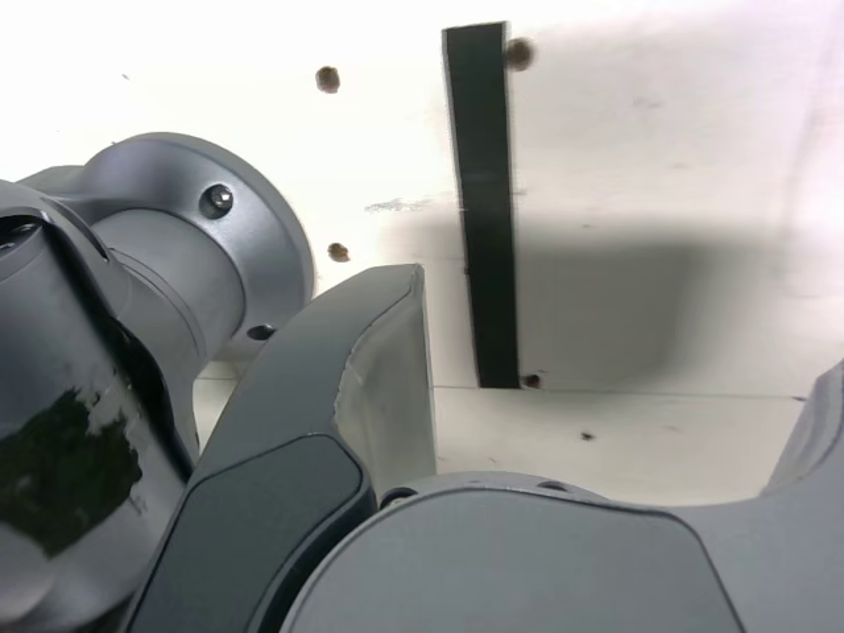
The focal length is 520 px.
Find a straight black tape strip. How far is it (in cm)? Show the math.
Position in the image: (483, 198)
Endpoints: (460, 207), (512, 205)
Span in pixels = sqrt((512 - 460)^2 + (207 - 205)^2) = 52 px
True span ≈ 1.9 cm
Depth = focal length * true span / span in pixels = 520 * 1.9 / 52 = 19.0 cm
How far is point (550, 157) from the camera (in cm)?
17.7
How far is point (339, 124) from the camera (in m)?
0.18
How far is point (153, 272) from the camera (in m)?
0.17
